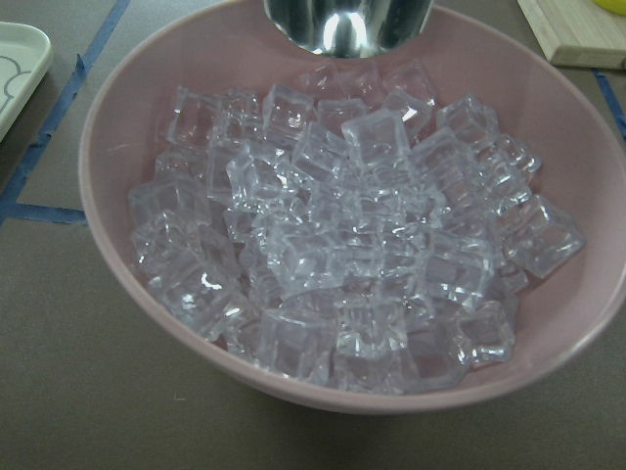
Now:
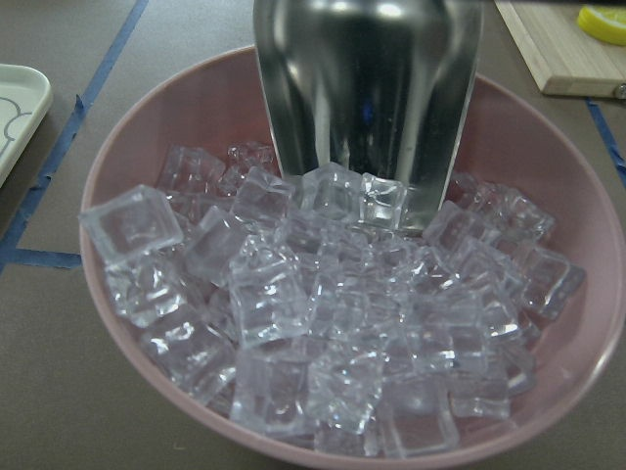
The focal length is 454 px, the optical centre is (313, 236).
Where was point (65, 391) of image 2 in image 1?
[64, 342]
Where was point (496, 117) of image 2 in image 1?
[505, 71]
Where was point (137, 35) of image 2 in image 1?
out of view
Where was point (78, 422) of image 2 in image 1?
[78, 372]
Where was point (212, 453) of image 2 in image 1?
[212, 405]
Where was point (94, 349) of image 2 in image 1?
[94, 302]
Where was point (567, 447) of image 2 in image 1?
[569, 407]
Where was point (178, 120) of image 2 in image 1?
[181, 67]
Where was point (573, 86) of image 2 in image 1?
[582, 56]
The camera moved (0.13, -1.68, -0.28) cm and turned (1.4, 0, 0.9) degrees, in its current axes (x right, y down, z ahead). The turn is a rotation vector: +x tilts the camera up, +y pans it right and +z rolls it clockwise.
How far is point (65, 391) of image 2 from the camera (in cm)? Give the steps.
Match in image 1: (64, 342)
Lens distortion: small
Corrected for the turn = (64, 342) rotated by (-1.4, 0, -0.9) degrees = (64, 358)
Shift in y = 358 − 391 = -33 px
Pixels from centre = 358 − 236 = 122 px
Depth = (focal length × move down − pixels from centre × move ahead) ÷ shift = (454 × (-1.68) − 122 × (-0.28)) ÷ (-33) = (-762.72 − (-34.16)) ÷ (-33) = -728.56 ÷ (-33) = 22.1 cm
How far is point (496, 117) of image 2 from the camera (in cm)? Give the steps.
Match in image 1: (505, 71)
Lens distortion: small
Corrected for the turn = (505, 71) rotated by (-1.4, 0, -0.9) degrees = (501, 80)
Shift in y = 80 − 117 = -37 px
Pixels from centre = 80 − 236 = -156 px
Depth = (focal length × move down − pixels from centre × move ahead) ÷ shift = (454 × (-1.68) − (-156) × (-0.28)) ÷ (-37) = (-762.72 − 43.68) ÷ (-37) = -806.4 ÷ (-37) = 21.8 cm
